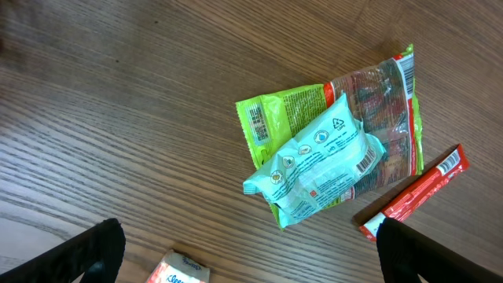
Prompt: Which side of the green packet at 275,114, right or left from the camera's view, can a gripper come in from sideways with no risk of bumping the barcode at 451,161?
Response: left

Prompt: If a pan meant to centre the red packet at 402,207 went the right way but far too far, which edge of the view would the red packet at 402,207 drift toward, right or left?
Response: left

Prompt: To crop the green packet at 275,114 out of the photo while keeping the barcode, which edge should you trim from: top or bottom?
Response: top

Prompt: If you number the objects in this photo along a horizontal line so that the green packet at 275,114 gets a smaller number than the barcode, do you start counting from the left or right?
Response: left

